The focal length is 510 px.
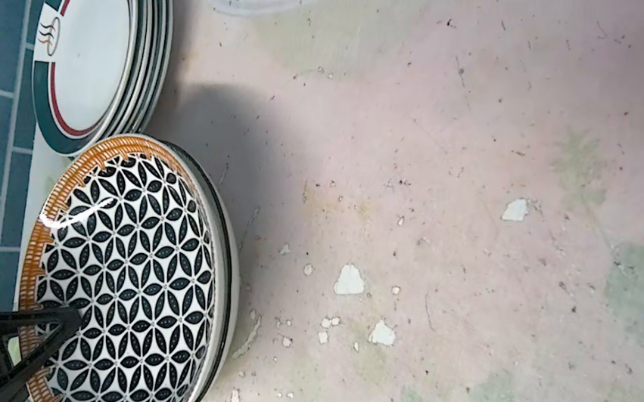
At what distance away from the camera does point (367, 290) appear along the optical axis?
0.300m

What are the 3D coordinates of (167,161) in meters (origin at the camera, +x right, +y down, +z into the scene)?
(-0.106, -0.024, 0.339)

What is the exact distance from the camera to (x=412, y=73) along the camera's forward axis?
0.296 meters

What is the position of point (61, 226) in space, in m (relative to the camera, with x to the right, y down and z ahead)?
(-0.211, 0.020, 0.388)

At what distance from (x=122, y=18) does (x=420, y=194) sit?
301mm

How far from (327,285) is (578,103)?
0.522 ft

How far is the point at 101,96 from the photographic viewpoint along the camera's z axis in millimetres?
439

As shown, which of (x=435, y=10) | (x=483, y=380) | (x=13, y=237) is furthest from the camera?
(x=13, y=237)

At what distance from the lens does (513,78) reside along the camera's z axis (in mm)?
264

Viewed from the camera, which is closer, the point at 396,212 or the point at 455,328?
the point at 455,328

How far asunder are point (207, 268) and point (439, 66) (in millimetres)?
185

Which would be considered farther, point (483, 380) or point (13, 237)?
point (13, 237)

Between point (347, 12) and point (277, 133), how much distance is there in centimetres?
8.4

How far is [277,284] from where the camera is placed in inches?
13.41

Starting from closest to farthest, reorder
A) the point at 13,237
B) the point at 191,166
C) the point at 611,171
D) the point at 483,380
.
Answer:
the point at 611,171, the point at 483,380, the point at 191,166, the point at 13,237

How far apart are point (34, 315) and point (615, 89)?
366mm

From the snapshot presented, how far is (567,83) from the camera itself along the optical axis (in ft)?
0.819

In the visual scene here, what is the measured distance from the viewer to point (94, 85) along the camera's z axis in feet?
1.462

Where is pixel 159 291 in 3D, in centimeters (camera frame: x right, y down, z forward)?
(-12.4, 6.4, 36.9)

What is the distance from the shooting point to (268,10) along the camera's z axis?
368mm

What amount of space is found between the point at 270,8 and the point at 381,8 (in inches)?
3.63

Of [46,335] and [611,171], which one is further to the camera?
[46,335]

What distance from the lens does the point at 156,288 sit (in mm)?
370
